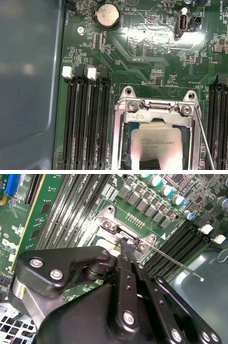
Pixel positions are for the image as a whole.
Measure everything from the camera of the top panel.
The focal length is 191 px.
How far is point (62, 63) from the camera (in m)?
0.17
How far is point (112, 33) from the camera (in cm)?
17.1
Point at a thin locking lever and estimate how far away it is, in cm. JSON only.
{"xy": [205, 142], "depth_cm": 16.4}
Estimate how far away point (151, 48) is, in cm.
17.0
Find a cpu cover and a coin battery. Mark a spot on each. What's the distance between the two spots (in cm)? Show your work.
Cpu cover: at (153, 107), depth ≈ 16.3 cm
Coin battery: at (106, 14), depth ≈ 16.6 cm
Offset across the image ≈ 9.1 cm
Depth offset = 16.6 - 16.3 = 0.3 cm
Straight-line distance = √(offset across the image² + depth offset²) = √(9.1² + 0.3²) = 9.1 cm
